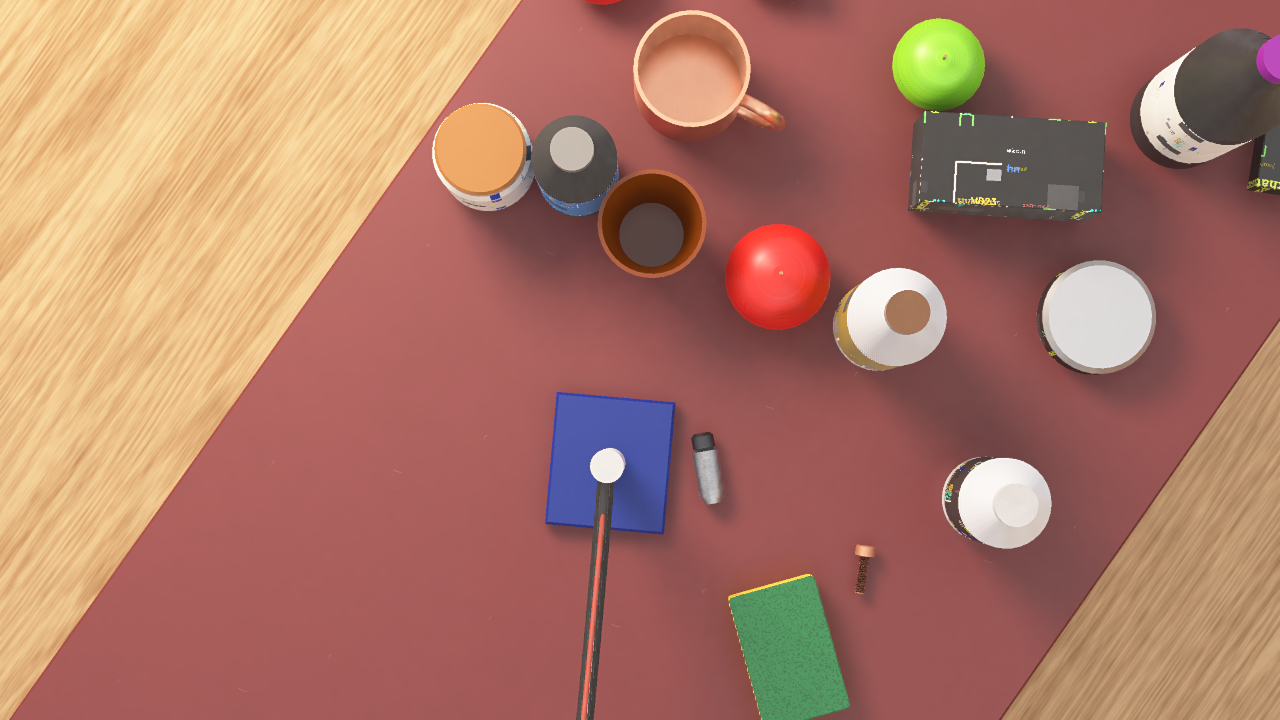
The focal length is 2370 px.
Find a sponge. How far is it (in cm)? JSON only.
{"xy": [789, 650], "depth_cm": 176.3}
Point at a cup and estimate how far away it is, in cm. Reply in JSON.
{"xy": [652, 223], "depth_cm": 180.0}
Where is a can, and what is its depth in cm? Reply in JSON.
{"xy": [1096, 317], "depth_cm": 176.7}
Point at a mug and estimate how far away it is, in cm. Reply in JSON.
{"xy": [696, 78], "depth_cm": 180.4}
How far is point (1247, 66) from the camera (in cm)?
154.5
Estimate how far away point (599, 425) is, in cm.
178.5
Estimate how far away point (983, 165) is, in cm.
173.0
